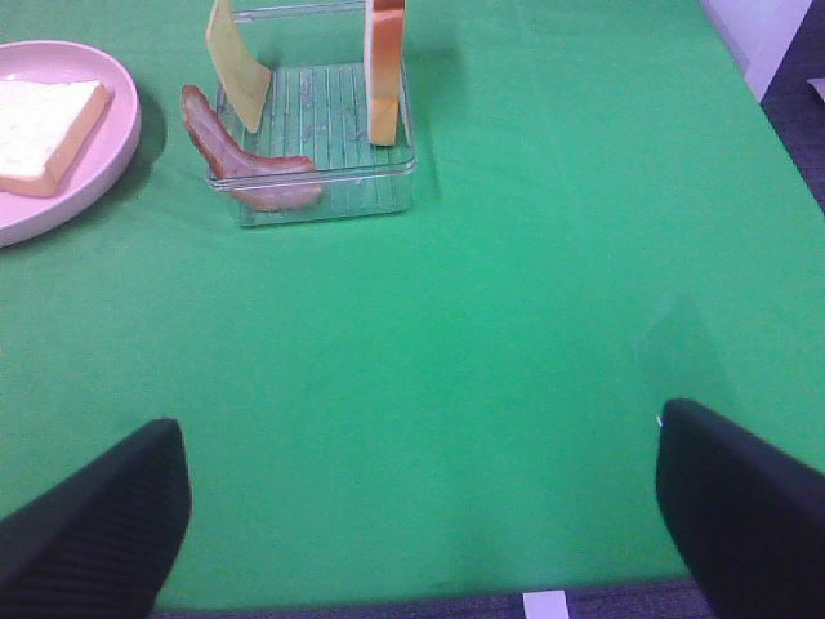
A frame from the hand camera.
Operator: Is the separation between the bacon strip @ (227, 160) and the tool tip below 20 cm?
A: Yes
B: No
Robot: B
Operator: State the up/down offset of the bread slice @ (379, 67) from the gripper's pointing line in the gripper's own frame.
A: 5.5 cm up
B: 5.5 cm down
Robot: A
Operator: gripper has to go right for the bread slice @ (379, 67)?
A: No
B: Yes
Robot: A
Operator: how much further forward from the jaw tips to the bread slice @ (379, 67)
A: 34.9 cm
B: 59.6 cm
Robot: A
